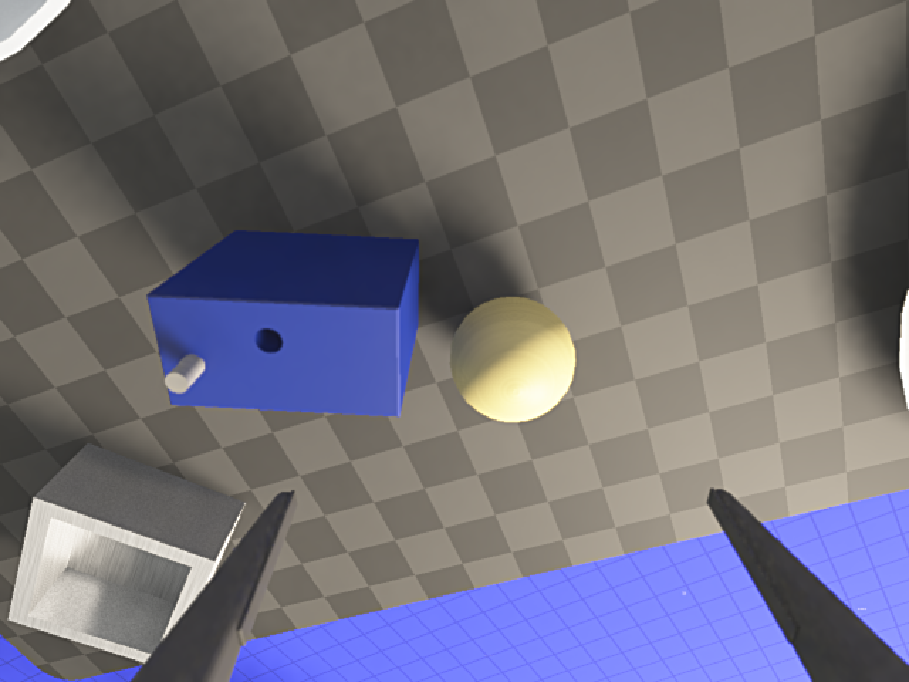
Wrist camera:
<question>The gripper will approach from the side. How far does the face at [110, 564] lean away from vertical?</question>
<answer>~90 degrees.</answer>
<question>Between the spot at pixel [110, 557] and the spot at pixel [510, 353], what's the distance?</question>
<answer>~22 cm.</answer>
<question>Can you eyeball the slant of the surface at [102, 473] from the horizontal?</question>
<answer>~90 degrees.</answer>
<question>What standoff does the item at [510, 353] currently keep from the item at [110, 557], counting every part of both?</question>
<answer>~12 cm.</answer>
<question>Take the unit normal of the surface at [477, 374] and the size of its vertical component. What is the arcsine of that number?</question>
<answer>~54 degrees.</answer>
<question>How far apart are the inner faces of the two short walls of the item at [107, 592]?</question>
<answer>~7 cm.</answer>
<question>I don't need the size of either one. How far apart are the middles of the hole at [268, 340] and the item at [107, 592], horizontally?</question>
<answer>~17 cm.</answer>
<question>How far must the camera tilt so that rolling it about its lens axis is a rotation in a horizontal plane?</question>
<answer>~27 degrees.</answer>
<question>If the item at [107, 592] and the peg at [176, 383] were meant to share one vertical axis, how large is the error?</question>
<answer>~15 cm.</answer>
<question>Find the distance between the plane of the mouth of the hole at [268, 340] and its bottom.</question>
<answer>~1 cm.</answer>
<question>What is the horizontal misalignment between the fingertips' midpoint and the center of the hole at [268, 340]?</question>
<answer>~7 cm.</answer>
